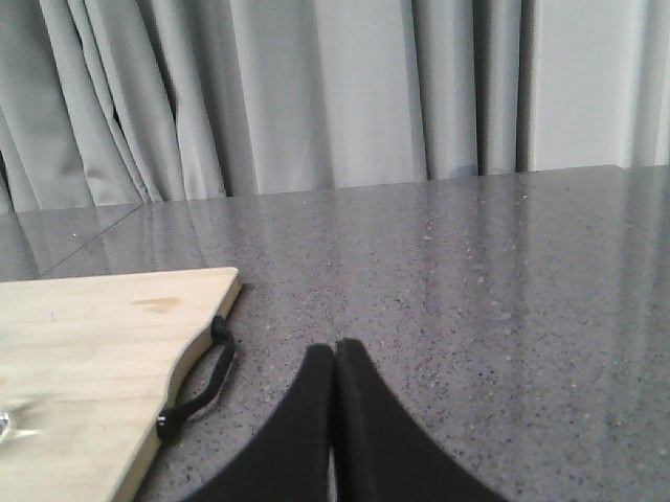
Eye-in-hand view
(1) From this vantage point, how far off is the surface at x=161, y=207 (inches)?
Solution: 28.7 inches
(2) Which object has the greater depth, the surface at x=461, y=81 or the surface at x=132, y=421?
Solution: the surface at x=461, y=81
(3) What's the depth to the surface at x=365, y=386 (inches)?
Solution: 3.6 inches
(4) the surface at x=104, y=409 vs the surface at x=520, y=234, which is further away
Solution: the surface at x=520, y=234
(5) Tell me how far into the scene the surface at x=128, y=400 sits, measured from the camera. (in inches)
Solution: 10.9 inches
